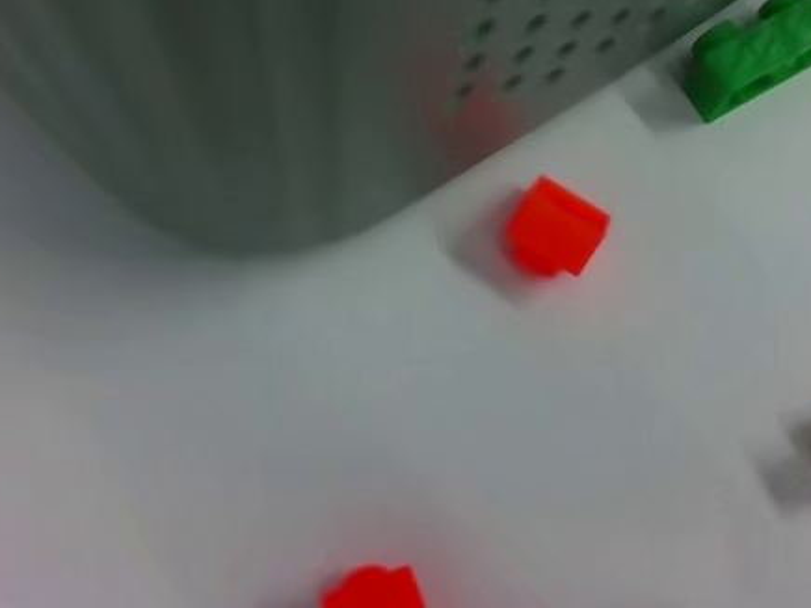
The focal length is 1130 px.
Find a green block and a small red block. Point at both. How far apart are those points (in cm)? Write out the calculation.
Green block: at (739, 60), depth: about 21.4 cm
Small red block: at (553, 231), depth: about 20.4 cm
Difference across the image: about 4.8 cm
Depth difference = 21.4 - 20.4 = 1.0 cm
Straight-line distance = sqrt(difference across the image^2 + depth difference^2) = sqrt(4.8^2 + 1.0^2) = 4.9 cm
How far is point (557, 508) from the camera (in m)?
0.200
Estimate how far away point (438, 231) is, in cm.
21.6
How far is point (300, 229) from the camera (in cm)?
19.0
